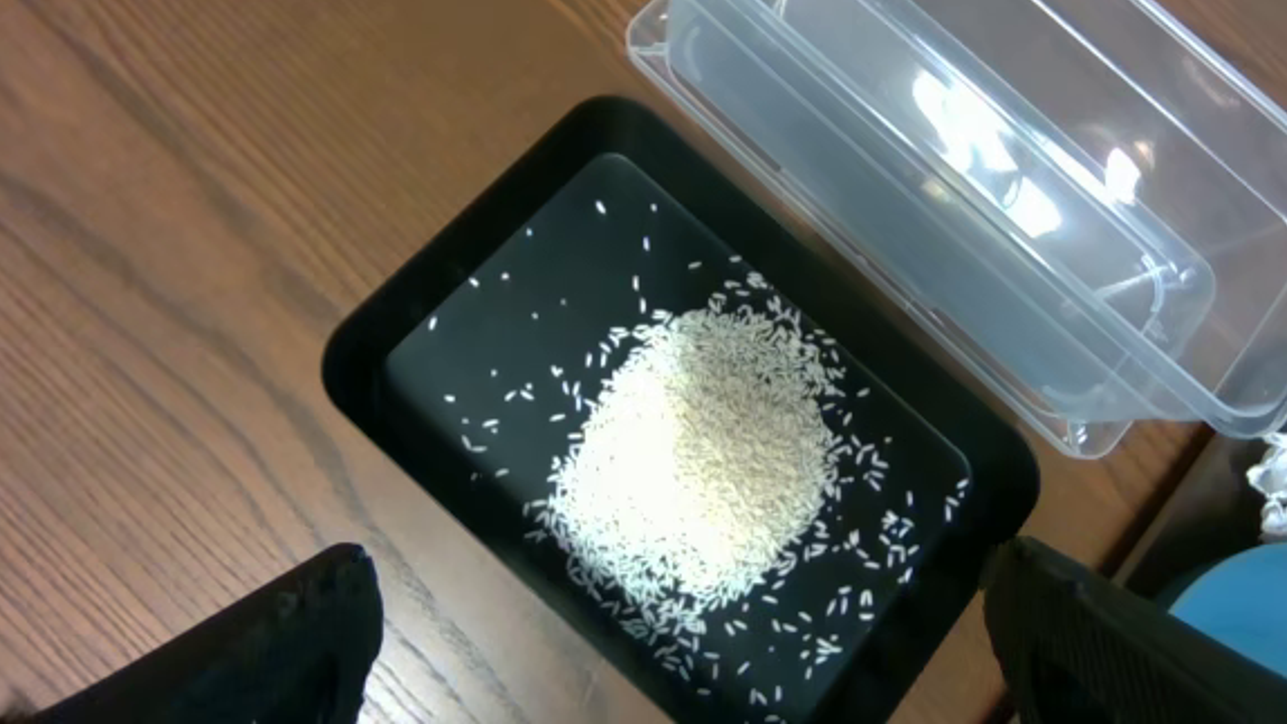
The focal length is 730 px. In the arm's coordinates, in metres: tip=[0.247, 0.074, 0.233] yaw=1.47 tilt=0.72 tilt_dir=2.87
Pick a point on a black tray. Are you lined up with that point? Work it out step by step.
Black tray: pixel (534, 231)
Spot straight below the gripper: (595, 528)
Offset right in the image ≈ -0.035 m
Offset up in the image ≈ 0.138 m
Image right, in the arm's axes = (cos(yaw), sin(yaw)) = (cos(1.47), sin(1.47)) = (0.101, 0.995)
Image up, in the arm's axes = (-sin(yaw), cos(yaw)) = (-0.995, 0.101)
Move = offset right * image right + offset up * image up = -0.035 * (0.101, 0.995) + 0.138 * (-0.995, 0.101) = (-0.141, -0.021) m
Goal = tip + move = (0.247, 0.074) + (-0.141, -0.021) = (0.106, 0.053) m
Distance to move = sqrt((-0.141)^2 + (-0.021)^2) = 0.143 m
Lined up (within 0.02 m)? 0.143 >= 0.02, so no
